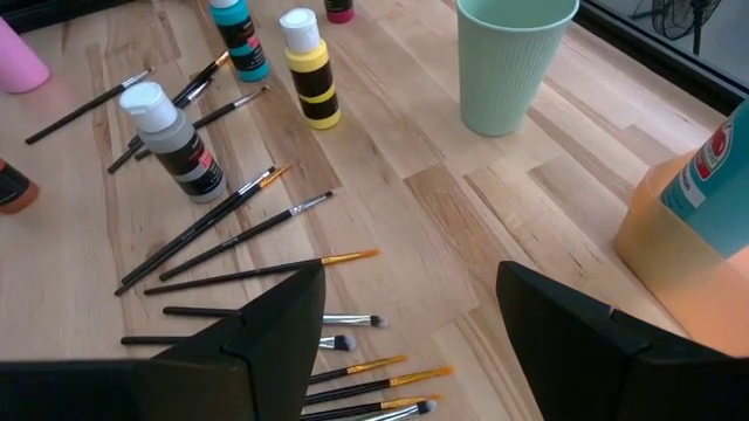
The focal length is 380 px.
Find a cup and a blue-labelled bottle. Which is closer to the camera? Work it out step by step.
Cup: pixel (516, 19), depth ~ 30.1 cm
Blue-labelled bottle: pixel (259, 70), depth ~ 39.7 cm
Depths: 30.1 < 39.7
Closer: cup
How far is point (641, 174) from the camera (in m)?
0.300
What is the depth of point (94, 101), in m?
0.400
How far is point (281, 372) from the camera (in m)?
0.071
